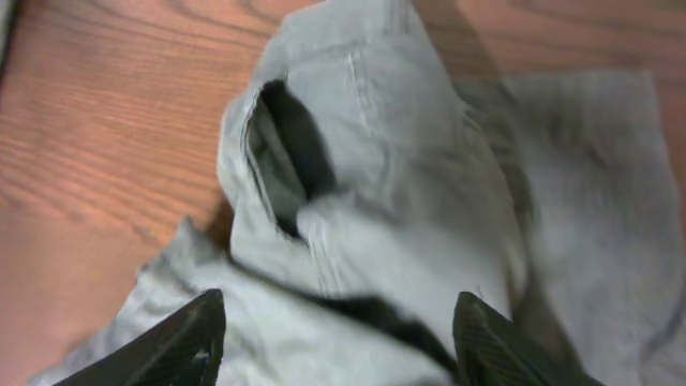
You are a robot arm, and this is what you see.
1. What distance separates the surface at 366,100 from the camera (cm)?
23.3 centimetres
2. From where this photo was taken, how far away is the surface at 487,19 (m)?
0.272 metres
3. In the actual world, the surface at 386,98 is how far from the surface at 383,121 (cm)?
1.6 centimetres
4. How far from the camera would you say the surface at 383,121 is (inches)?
9.0 inches
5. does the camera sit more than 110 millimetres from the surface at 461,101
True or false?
True
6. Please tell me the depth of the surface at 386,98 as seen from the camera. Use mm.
230 millimetres
